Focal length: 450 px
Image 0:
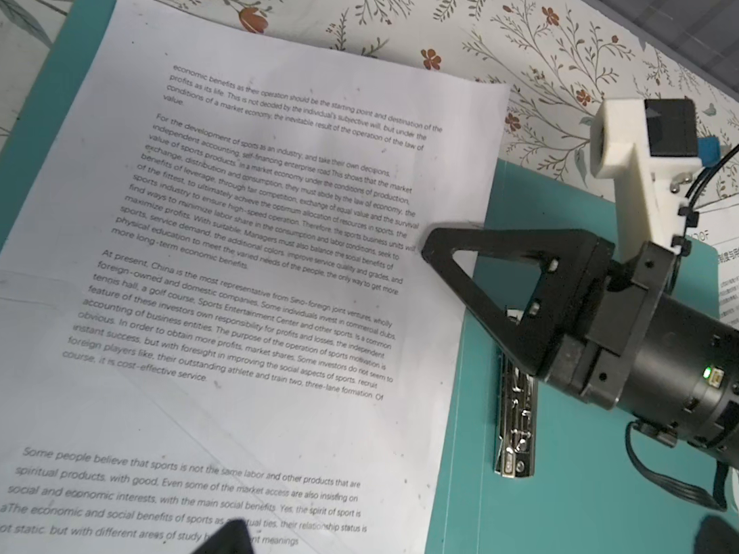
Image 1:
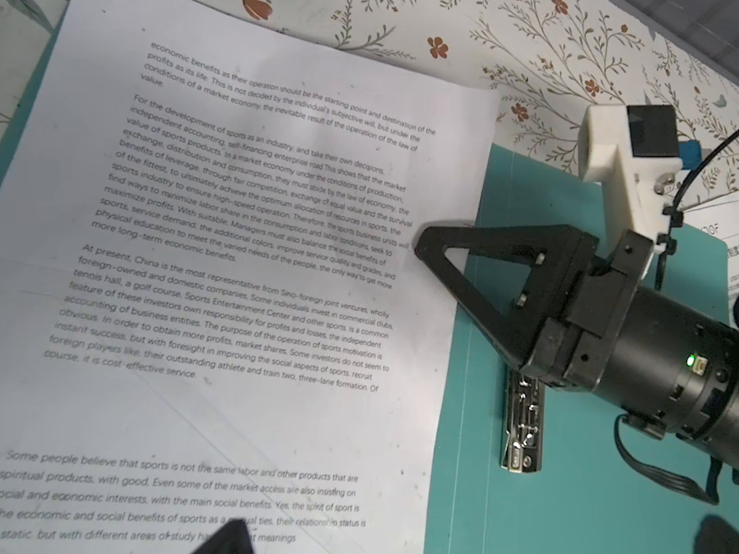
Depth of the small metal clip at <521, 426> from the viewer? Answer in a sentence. That's 26.1 cm.
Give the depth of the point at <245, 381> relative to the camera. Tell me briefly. Looks like 23.6 cm.
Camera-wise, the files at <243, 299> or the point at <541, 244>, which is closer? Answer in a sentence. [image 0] Pretty sure it's the point at <541, 244>.
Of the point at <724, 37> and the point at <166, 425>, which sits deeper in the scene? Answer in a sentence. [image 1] It would be the point at <724, 37>.
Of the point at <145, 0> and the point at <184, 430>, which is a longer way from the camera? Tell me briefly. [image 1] Probably the point at <145, 0>.
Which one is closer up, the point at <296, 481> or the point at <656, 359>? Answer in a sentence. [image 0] The nearer one is the point at <656, 359>.
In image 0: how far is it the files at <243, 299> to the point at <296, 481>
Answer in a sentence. That's roughly 8.8 cm.
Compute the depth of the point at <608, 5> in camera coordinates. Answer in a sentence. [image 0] It's about 45.1 cm away.
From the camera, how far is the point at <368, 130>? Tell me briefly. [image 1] About 29.0 cm from the camera.
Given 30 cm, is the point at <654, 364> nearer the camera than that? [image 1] yes
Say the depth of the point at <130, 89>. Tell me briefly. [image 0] 26.7 cm.
